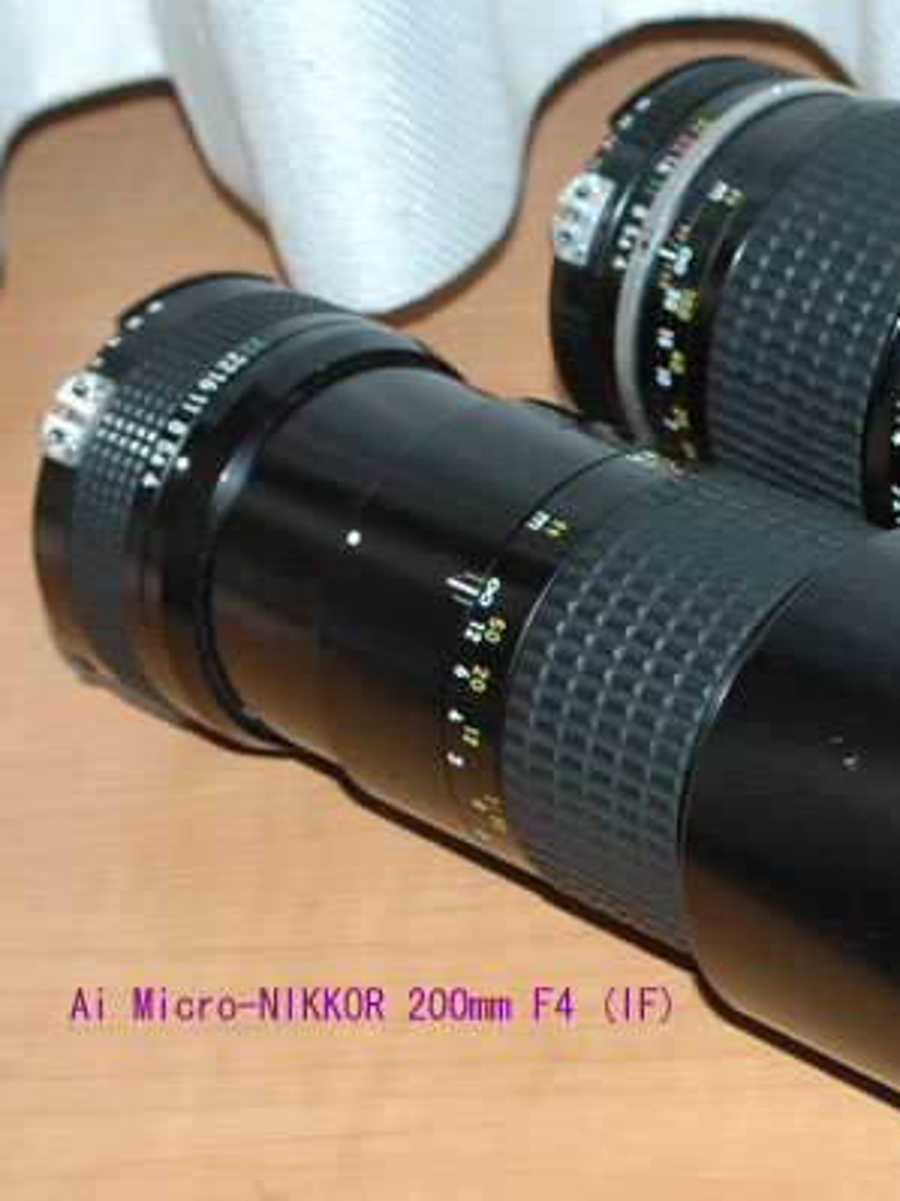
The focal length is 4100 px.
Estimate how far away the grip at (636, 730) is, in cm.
54.0
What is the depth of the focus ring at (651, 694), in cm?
54.0
